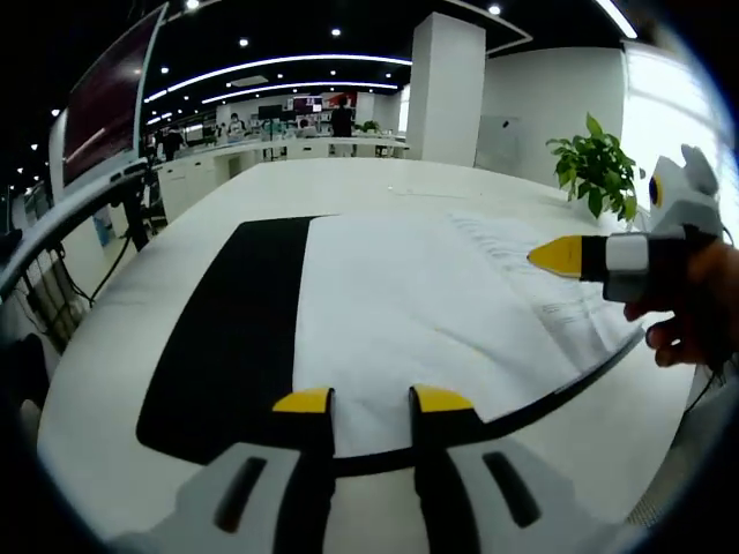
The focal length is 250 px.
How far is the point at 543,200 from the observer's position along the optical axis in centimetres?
65.2

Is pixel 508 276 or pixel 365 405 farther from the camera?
pixel 508 276

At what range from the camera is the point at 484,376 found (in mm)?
127

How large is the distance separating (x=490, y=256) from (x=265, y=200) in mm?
394

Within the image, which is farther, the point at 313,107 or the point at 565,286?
the point at 313,107

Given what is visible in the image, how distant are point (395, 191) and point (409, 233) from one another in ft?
0.752

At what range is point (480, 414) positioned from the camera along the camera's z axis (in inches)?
4.23

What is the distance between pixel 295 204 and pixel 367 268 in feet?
0.774

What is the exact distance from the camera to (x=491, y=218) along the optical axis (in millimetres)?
356

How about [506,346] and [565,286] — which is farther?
[565,286]

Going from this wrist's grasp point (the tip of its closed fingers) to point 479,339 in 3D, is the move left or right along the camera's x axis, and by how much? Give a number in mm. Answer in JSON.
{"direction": "right", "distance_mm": 70}

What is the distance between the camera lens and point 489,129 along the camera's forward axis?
2.767 meters

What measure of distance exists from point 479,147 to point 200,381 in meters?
3.972

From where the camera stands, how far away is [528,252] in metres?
0.266

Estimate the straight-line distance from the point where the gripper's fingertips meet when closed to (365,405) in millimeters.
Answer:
12

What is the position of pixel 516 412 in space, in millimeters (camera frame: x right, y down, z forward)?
(86, 81, 110)

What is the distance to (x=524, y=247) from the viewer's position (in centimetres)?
27.7

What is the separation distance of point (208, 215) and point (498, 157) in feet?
11.543

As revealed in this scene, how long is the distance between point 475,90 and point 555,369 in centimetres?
319.2

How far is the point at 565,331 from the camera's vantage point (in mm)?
150

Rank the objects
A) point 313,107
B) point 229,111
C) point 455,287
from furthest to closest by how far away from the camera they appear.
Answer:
1. point 229,111
2. point 313,107
3. point 455,287

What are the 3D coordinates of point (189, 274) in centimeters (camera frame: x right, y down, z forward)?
(-19.9, -0.3, 21.1)

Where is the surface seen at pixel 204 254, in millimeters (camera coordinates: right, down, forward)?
(-205, -27, 246)

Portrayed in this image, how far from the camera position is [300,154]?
1.989 metres

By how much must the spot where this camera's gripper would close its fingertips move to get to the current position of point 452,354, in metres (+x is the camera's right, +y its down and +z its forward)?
(0.047, -0.009, 0.027)

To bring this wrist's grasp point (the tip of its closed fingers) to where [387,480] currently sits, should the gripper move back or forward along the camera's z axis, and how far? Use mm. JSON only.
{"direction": "back", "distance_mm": 32}

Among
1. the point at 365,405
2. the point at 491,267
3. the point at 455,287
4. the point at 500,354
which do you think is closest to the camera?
the point at 365,405
